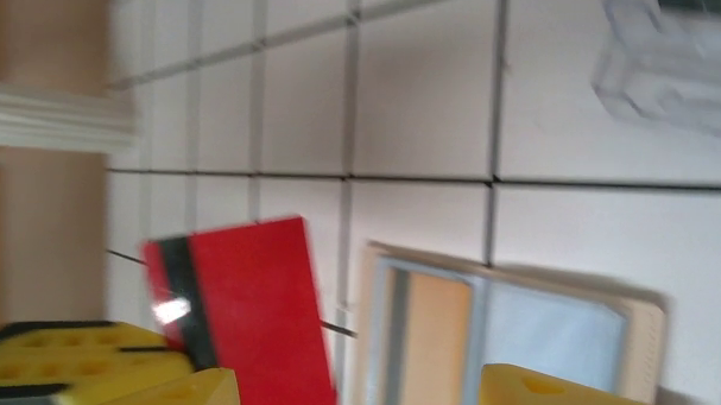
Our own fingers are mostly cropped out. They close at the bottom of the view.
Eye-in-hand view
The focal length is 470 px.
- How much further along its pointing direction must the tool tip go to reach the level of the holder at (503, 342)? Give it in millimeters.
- 104 mm more.
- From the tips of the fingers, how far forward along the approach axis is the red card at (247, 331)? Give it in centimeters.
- It's 5.5 cm.
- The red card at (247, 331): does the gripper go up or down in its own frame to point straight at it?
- The gripper should go down.
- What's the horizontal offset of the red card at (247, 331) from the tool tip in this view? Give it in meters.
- About 0.036 m to the left, I think.
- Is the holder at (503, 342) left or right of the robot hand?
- Right, as far as I can tell.
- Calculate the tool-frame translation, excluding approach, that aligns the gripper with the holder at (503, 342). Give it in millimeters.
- Move the gripper 71 mm to the right and 80 mm down.
